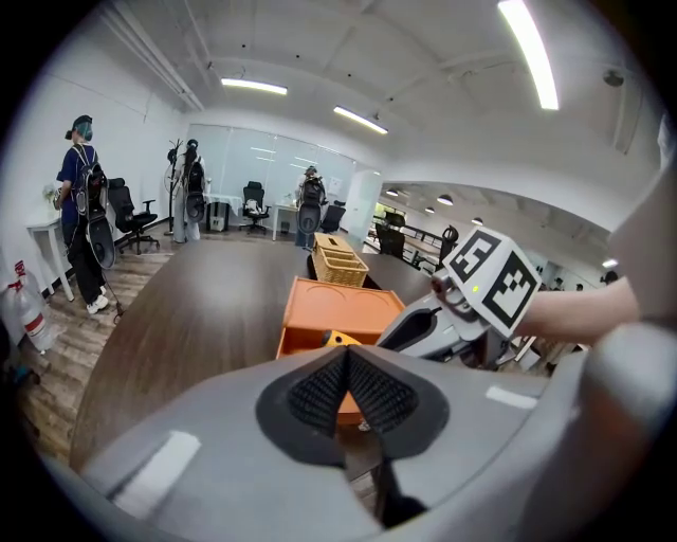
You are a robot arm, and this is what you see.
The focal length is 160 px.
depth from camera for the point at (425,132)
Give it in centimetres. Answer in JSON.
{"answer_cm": 288.5}
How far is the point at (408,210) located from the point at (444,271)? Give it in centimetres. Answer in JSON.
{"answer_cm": 551.1}
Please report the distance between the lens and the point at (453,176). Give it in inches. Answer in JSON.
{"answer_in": 104.7}
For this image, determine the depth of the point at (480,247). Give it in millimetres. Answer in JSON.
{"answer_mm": 126}
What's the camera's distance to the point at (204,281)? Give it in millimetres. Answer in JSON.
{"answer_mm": 339}
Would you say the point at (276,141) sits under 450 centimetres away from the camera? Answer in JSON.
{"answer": true}
